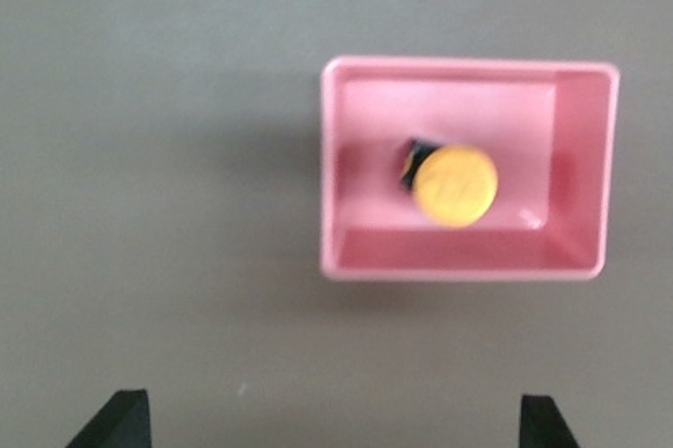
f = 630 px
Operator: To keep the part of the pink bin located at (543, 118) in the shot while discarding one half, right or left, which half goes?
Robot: Left.
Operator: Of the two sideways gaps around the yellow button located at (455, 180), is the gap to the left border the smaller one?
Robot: No.
